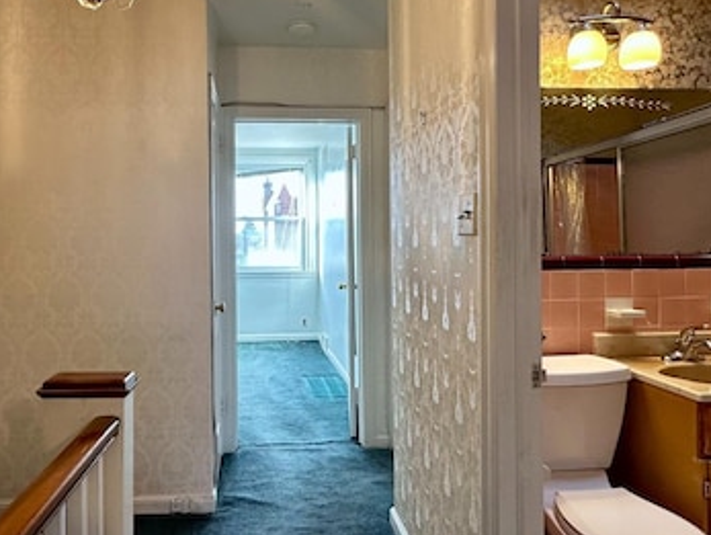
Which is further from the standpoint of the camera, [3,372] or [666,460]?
[3,372]

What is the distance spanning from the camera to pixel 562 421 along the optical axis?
2.18 meters

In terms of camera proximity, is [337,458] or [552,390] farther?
[337,458]

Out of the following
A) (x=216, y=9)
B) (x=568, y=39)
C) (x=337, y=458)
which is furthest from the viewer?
(x=337, y=458)

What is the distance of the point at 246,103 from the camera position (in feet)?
11.4

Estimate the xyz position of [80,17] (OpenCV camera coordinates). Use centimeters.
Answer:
(-131, -119, 268)

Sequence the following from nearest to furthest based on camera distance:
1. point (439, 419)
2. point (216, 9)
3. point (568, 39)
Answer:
point (439, 419) < point (568, 39) < point (216, 9)

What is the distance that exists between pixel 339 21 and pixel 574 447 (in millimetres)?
2299

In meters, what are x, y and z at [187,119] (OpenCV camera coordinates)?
(-0.82, -0.72, 2.82)

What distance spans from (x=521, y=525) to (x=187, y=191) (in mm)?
2014

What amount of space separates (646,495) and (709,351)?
0.61 metres

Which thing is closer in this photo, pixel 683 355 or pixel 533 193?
pixel 533 193

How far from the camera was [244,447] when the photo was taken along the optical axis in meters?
3.76

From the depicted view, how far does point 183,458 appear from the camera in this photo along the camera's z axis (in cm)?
287

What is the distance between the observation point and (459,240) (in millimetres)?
1847

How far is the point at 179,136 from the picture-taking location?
2813 mm

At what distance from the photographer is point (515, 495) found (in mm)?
1608

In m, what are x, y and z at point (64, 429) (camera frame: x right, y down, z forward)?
(-0.68, 0.37, 1.35)

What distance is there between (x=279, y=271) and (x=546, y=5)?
584cm

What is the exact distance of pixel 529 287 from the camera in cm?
159

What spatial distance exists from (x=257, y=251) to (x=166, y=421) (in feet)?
17.0

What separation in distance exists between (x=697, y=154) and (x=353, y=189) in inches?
72.9

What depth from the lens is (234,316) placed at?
140 inches
